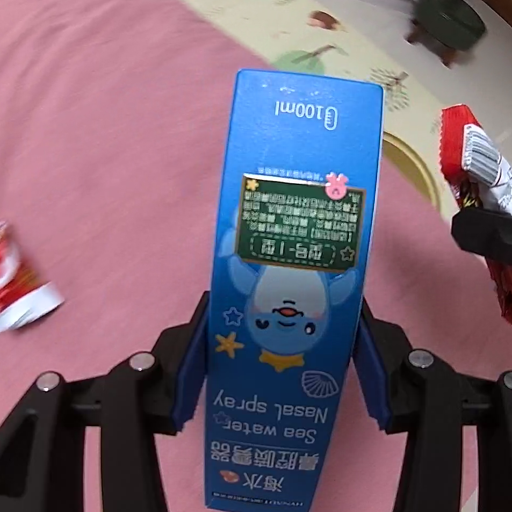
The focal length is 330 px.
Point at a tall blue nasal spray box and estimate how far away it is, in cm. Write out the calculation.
Location: (291, 264)
Opposite edges: (211, 287), (362, 303)
Span in pixels = √((362 - 211)² + (303 - 287)²) = 152 px
Actual span ≈ 4.5 cm
Distance from the camera = focal length · actual span / span in pixels = 330 · 4.5 / 152 = 9.8 cm
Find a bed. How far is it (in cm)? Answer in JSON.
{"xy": [66, 98], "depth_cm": 24.8}
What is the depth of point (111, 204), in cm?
22.7
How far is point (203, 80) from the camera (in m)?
0.29
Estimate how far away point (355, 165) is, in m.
0.09
